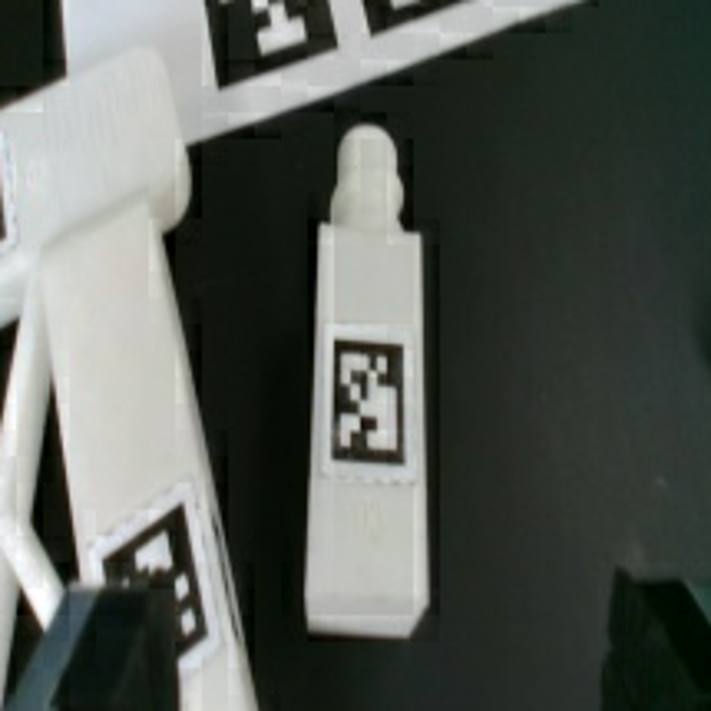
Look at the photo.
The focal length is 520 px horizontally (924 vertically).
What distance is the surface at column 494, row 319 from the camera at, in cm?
18.1 cm from the camera.
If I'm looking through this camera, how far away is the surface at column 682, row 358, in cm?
The depth is 18.2 cm.
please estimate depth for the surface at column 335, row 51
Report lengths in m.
Around 0.204 m.
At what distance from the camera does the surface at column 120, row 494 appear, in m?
It's 0.131 m away.
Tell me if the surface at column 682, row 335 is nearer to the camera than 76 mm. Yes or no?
no
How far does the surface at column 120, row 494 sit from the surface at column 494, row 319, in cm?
Straight line: 12.0 cm.
